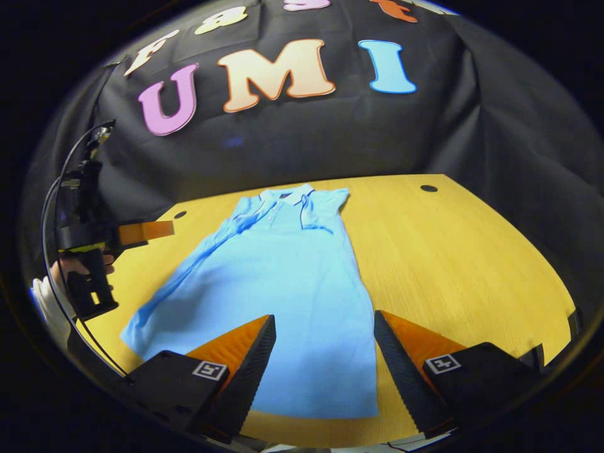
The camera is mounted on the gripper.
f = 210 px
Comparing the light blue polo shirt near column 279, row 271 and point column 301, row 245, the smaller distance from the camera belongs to the light blue polo shirt near column 279, row 271.
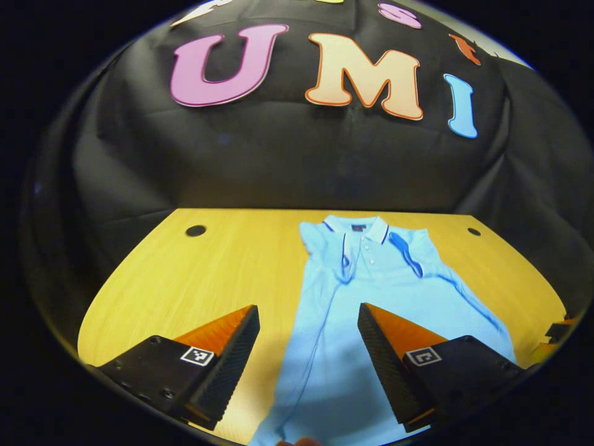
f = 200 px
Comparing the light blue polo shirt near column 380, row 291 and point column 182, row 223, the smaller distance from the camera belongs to the light blue polo shirt near column 380, row 291.
